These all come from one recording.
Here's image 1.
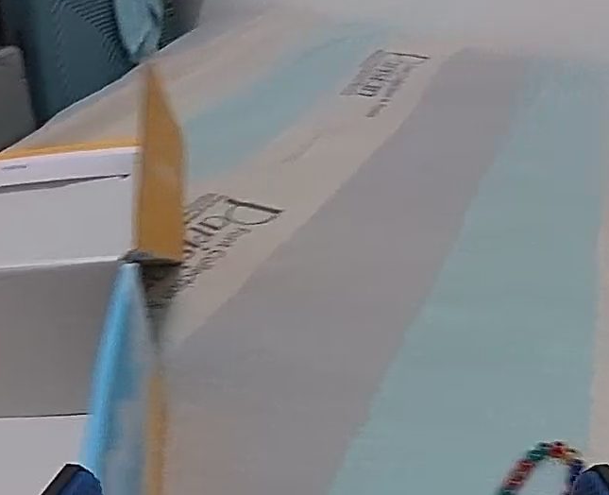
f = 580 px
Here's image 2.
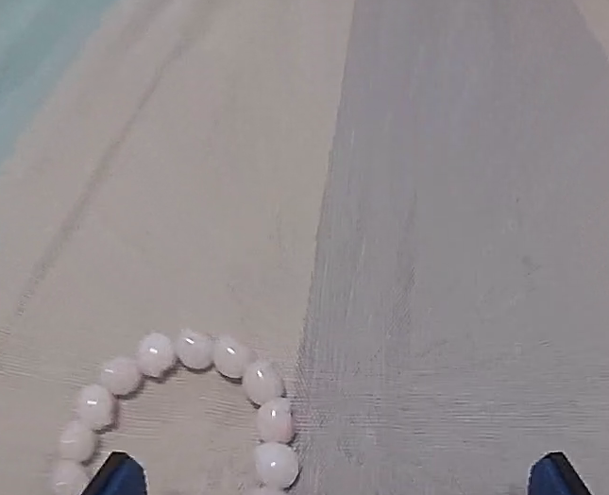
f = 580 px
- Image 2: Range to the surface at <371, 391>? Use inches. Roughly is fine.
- 6 inches
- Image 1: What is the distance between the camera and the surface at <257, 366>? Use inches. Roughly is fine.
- 16 inches
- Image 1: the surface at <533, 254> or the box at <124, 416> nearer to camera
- The box at <124, 416>
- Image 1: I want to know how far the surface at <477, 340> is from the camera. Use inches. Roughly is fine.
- 17 inches
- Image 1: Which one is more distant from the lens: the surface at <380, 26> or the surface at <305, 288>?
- The surface at <380, 26>
